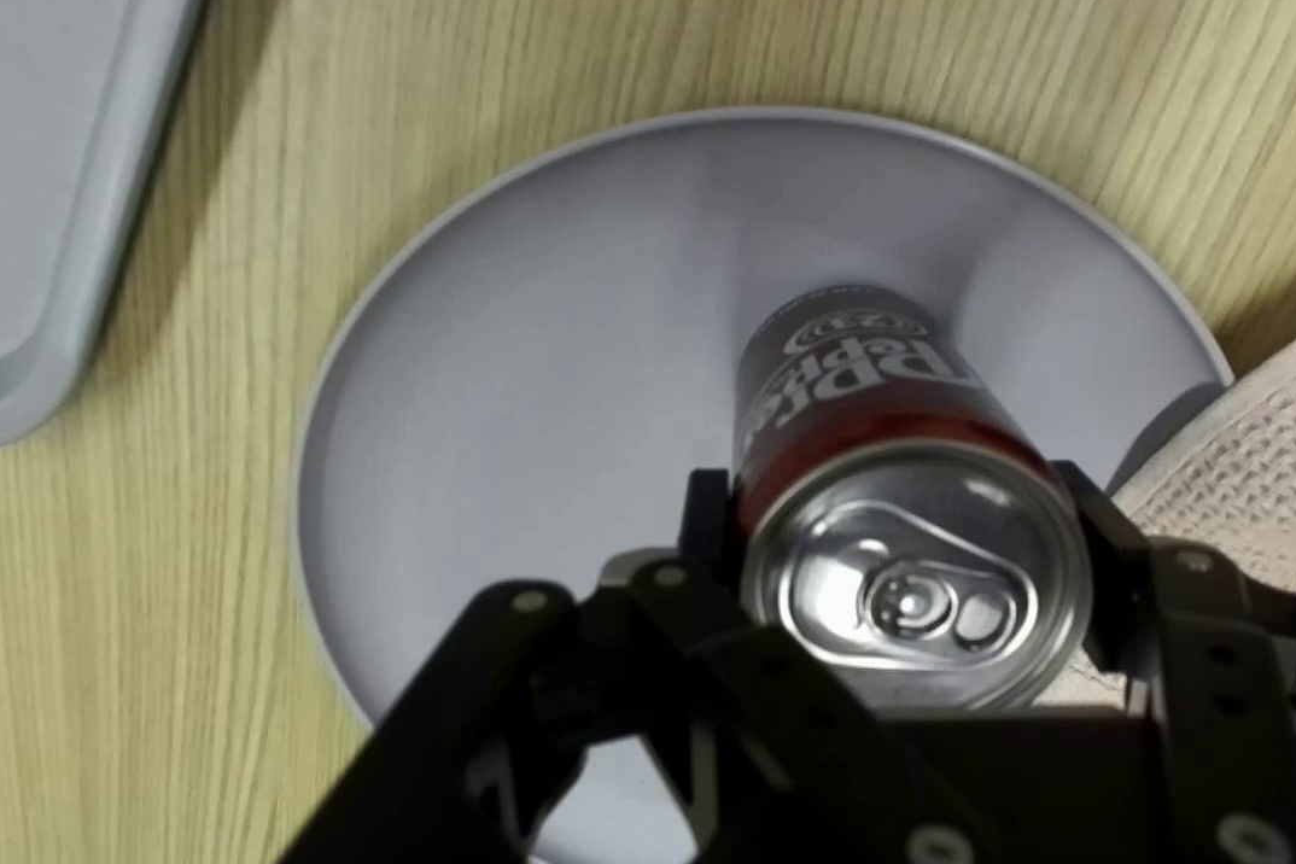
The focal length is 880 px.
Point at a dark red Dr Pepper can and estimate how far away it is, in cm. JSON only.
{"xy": [908, 518], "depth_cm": 13.4}
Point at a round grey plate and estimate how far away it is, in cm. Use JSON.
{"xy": [521, 413], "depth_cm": 24.2}
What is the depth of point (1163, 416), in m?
0.226
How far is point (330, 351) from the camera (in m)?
0.221
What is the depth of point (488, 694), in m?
0.098
